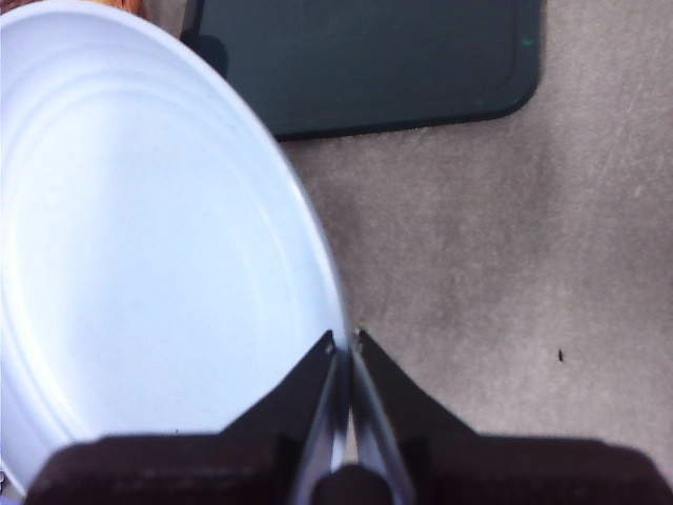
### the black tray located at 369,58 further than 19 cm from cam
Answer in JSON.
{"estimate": true}

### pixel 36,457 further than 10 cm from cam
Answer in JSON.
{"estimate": true}

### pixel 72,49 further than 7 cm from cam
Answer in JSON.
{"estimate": true}

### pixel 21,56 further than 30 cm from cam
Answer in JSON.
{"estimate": false}

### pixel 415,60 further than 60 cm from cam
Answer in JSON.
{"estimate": false}

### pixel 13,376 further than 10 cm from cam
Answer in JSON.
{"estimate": true}

